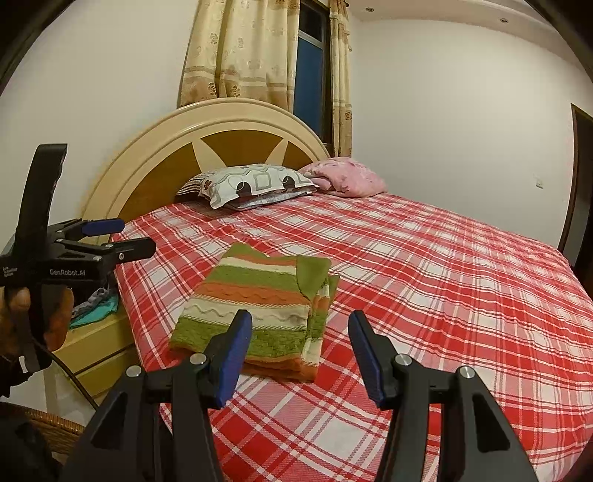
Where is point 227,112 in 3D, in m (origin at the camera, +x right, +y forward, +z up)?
(-0.367, 0.971, 0.733)

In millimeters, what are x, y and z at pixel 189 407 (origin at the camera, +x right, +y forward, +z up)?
(-35, 55, -49)

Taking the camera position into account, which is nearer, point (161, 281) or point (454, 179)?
point (161, 281)

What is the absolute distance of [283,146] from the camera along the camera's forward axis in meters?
1.351

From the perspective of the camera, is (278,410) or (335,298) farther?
(335,298)

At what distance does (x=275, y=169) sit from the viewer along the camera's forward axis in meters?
0.987

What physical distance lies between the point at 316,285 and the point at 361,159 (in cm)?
206.0

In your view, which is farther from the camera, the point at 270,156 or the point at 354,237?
the point at 270,156

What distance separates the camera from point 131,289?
43.2 centimetres

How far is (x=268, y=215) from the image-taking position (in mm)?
837

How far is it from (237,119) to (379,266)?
1039 millimetres

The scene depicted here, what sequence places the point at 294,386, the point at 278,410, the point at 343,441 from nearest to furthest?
1. the point at 343,441
2. the point at 278,410
3. the point at 294,386

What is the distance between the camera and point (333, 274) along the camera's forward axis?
48.0 cm

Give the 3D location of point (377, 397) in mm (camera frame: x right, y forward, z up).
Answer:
(30, 70, -54)

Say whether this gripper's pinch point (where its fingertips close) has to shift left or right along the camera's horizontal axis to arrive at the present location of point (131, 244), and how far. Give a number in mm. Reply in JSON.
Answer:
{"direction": "left", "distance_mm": 137}

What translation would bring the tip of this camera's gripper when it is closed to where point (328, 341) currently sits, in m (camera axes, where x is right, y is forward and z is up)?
(0.042, 0.181, -0.089)

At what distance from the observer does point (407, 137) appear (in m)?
1.742

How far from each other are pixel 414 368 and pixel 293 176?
107.8 centimetres

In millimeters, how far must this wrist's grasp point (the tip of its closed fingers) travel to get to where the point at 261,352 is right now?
165

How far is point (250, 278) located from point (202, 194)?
0.642 metres

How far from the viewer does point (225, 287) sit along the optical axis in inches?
13.58

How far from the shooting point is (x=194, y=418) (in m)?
0.051

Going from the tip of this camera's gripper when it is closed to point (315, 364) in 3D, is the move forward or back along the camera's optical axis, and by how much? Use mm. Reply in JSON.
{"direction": "forward", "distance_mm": 119}

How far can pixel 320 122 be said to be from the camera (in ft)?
5.607

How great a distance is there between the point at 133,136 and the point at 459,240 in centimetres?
139.9

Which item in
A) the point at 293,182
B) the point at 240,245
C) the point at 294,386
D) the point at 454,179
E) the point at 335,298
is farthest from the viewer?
the point at 454,179

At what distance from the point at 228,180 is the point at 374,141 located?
1.695 meters
